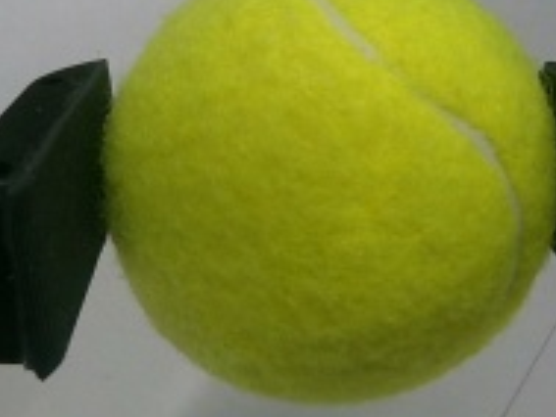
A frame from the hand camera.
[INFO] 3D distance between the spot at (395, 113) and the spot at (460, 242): 1.6 cm
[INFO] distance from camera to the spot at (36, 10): 26.6 cm
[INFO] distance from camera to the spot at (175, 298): 7.5 cm
